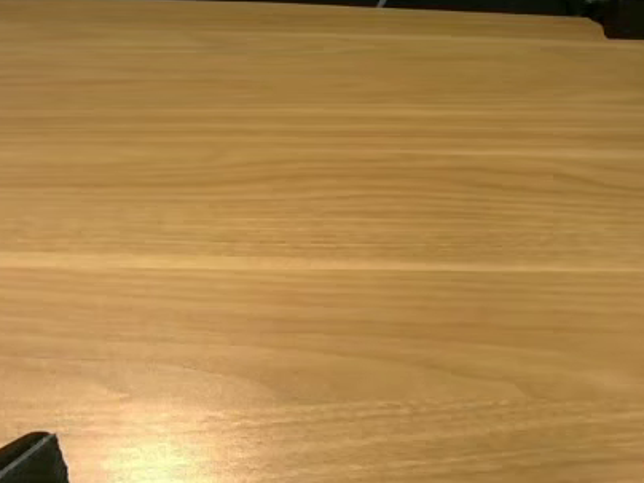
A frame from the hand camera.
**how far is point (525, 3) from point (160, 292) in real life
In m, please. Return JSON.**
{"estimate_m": 0.512}

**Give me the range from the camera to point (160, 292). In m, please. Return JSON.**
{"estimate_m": 0.298}

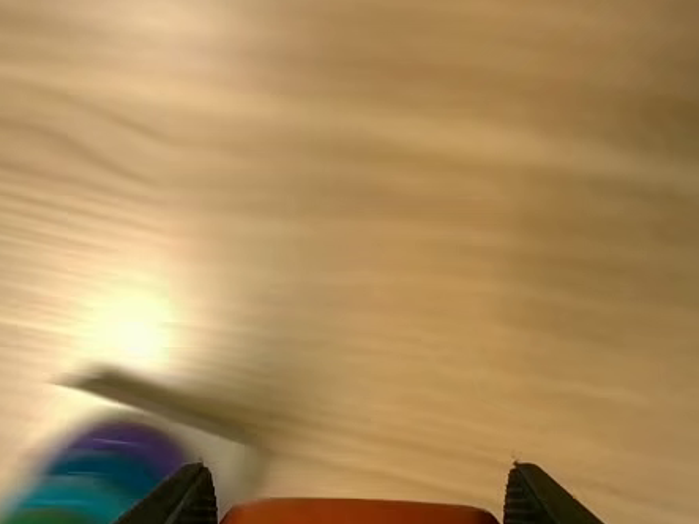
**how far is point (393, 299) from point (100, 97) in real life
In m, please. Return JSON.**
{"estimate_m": 0.154}

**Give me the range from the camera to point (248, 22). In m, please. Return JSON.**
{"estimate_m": 0.262}

